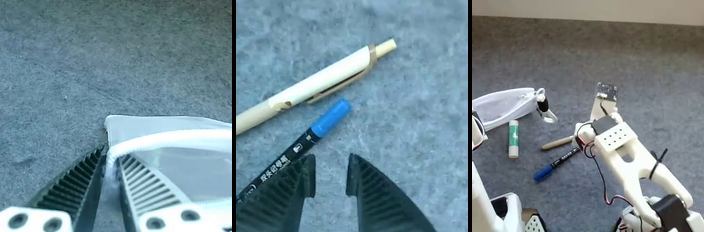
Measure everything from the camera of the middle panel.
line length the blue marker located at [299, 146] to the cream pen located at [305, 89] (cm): 3.4
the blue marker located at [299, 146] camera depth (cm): 15.6
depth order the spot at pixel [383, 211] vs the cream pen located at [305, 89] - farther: cream pen located at [305, 89]
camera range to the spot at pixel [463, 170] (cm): 16.0
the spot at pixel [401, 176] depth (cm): 16.4
